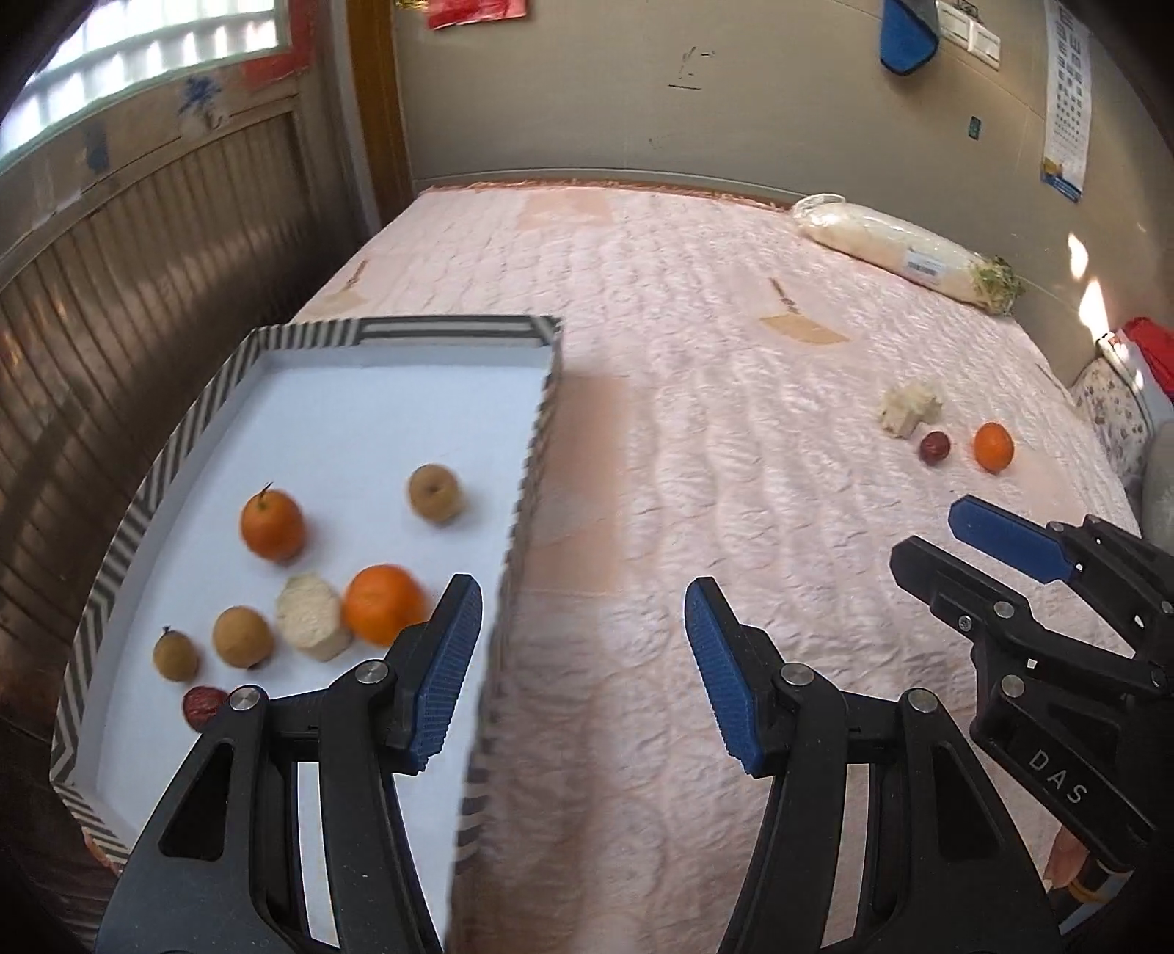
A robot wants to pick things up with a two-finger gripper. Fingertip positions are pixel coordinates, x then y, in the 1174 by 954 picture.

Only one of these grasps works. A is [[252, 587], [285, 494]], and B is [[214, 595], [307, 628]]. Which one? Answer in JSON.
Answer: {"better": "A", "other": "misses"}

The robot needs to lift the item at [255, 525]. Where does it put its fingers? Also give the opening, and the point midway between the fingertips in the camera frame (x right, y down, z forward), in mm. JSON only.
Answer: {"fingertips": [[247, 579], [321, 499]], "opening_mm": 55, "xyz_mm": [-140, 28, 179]}

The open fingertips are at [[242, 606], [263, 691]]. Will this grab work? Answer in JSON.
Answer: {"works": true}

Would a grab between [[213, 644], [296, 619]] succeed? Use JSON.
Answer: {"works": false, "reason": "blocked"}

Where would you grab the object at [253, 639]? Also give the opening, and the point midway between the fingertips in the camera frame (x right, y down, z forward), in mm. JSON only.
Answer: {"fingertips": [[247, 594], [263, 703]], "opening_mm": 54, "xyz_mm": [-141, 71, 147]}

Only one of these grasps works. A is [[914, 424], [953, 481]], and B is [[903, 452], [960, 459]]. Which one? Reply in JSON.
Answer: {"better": "B", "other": "blocked"}

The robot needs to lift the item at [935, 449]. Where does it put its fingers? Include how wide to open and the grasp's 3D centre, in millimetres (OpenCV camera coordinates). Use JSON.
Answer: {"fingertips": [[897, 454], [960, 450]], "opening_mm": 70, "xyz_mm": [223, -18, 224]}

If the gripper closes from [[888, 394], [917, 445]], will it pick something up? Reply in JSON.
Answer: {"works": true}

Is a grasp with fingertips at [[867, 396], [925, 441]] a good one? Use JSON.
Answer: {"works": true}

